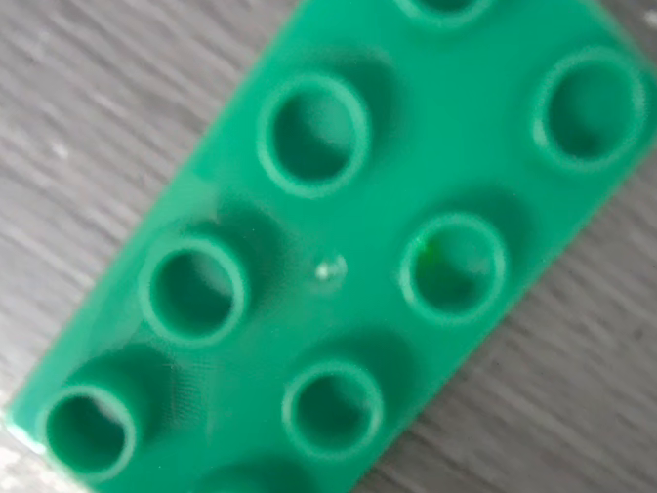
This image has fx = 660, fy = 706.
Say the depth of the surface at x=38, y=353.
8.5 centimeters
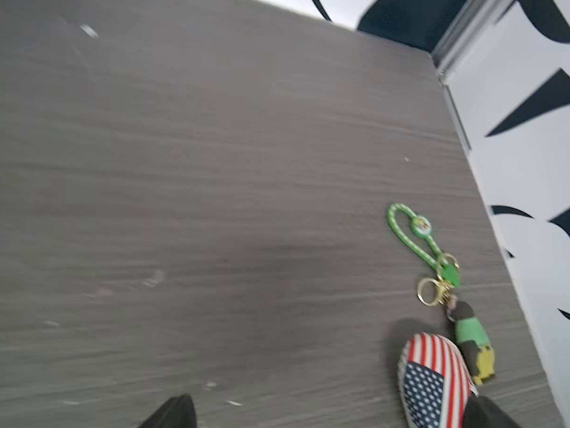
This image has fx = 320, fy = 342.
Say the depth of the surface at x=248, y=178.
28.1 centimeters
